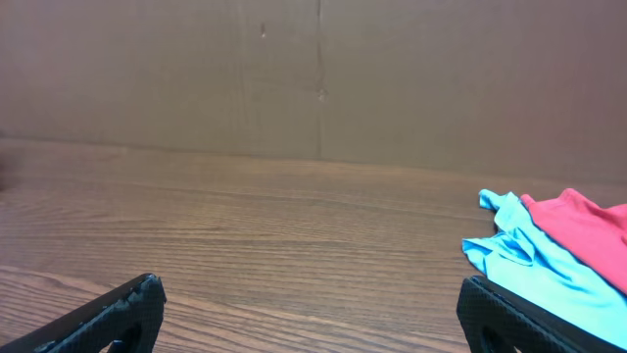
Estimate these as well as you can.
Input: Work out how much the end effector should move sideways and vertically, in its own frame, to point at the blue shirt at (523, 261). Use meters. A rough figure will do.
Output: Move 0.24 meters right and 0.17 meters down.
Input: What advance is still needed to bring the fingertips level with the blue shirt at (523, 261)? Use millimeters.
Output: I'd say 215 millimeters.
